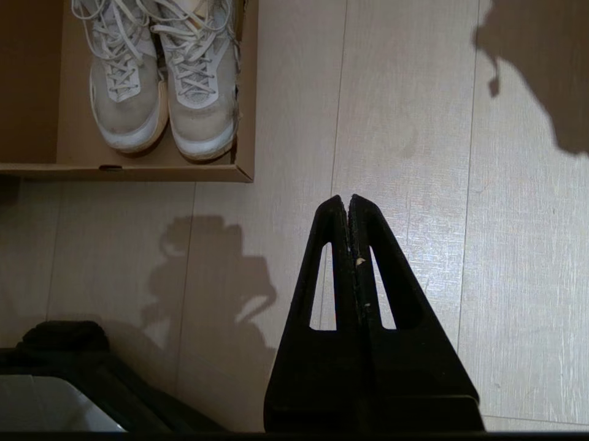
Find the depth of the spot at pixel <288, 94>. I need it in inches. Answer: 23.9
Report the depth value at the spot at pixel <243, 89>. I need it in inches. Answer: 21.5
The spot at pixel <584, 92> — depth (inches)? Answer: 22.7
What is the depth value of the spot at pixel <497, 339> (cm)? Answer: 56.8
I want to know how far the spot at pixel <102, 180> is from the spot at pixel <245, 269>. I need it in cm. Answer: 25.3
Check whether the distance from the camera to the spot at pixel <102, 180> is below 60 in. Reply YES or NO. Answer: YES
